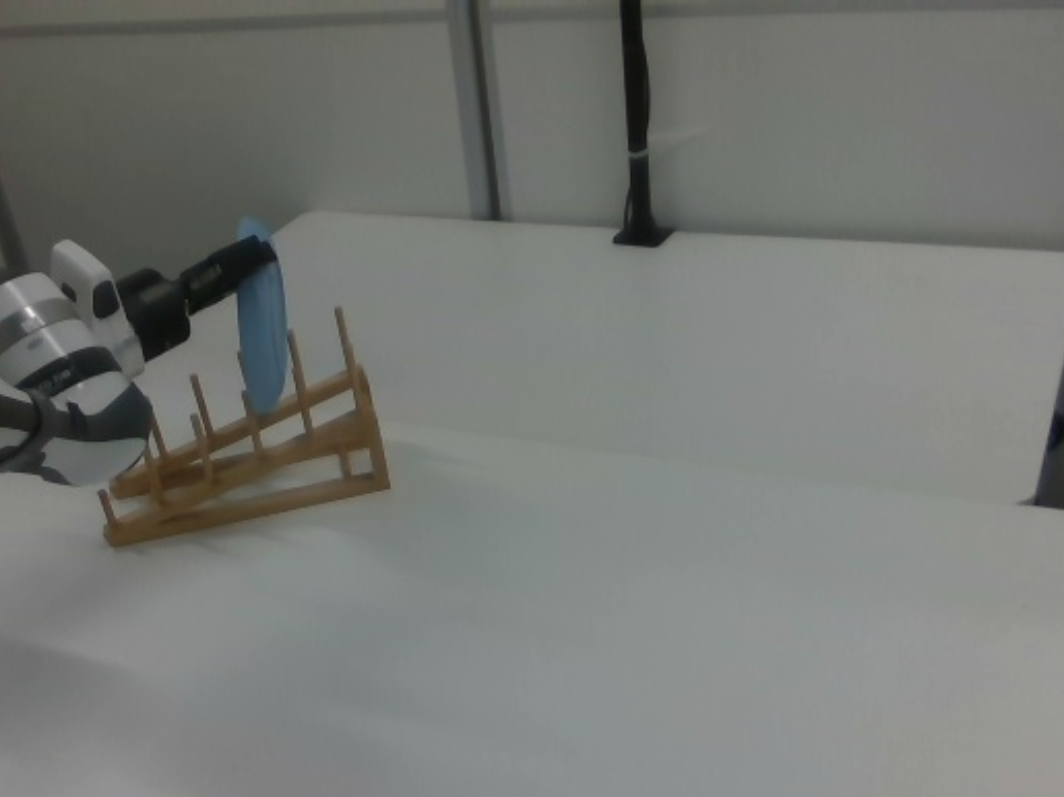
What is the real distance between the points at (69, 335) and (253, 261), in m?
0.257
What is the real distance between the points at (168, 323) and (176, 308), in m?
0.015
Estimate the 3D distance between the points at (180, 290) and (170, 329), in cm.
3.6
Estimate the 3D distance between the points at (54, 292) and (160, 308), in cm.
13.3
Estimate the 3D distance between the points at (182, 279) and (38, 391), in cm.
22.0
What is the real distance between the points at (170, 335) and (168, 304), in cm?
2.8
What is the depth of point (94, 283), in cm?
105.3
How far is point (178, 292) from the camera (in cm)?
112.7
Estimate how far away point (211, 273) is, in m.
1.130
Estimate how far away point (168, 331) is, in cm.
112.8
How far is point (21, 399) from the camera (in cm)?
86.8
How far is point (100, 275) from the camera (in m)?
1.053
